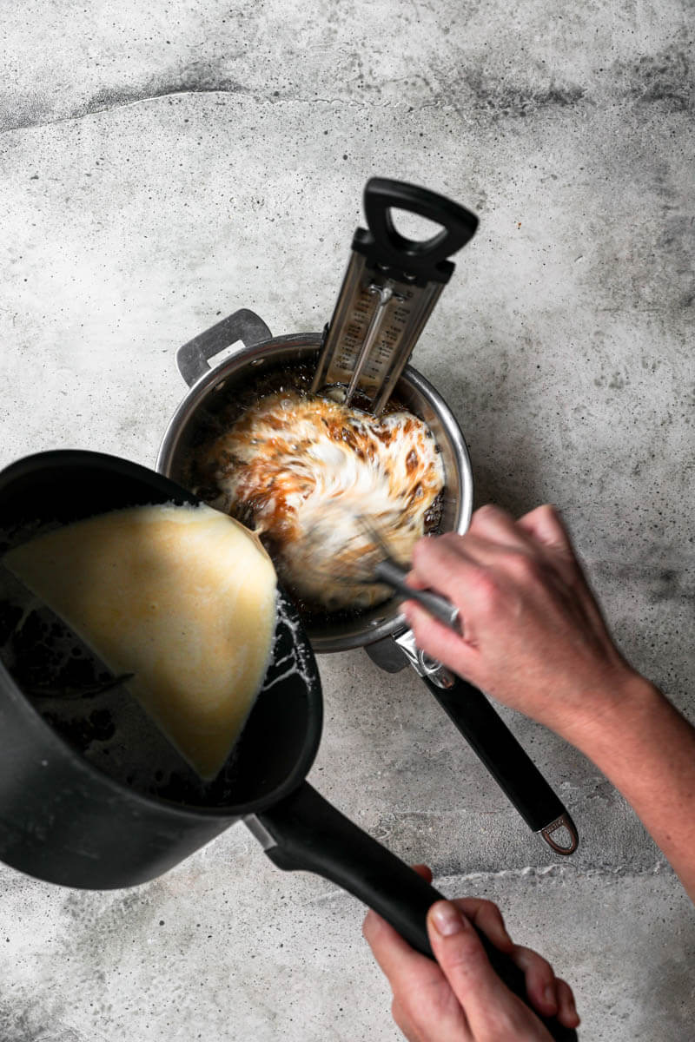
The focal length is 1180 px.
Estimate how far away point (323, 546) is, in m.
0.665
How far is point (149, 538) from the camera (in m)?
0.567
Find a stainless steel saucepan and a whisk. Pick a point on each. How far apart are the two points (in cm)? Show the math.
Stainless steel saucepan: pixel (381, 616), depth ≈ 65.9 cm
Whisk: pixel (392, 575), depth ≈ 55.6 cm
Offset across the image ≈ 2.8 cm
Depth offset = 65.9 − 55.6 = 10.3 cm
Distance = √(offset across the image² + depth offset²) = √(2.8² + 10.3²) = 10.7 cm
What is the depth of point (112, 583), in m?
0.555
